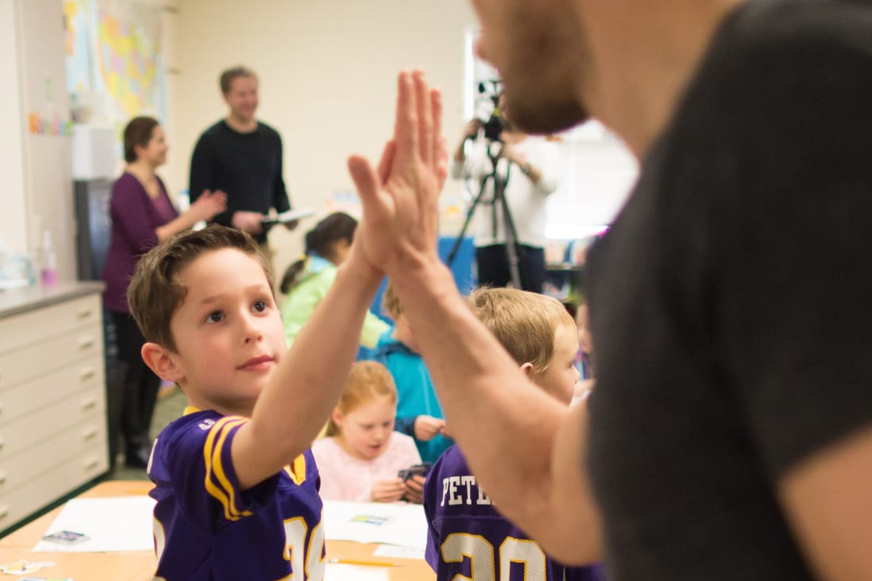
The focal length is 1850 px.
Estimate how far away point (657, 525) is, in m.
1.946
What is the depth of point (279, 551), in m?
2.787
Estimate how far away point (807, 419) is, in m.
1.887
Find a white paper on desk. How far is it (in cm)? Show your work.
Position in the image: (103, 524)
Opposite edges: (36, 543), (151, 518)
Span in the image = √((151 - 36)² + (543 - 518)²) = 118 px
Real span ≈ 23.5 cm
Distance from the camera = focal length · real span / span in the image = 1850 · 23.5 / 118 = 368.4 cm
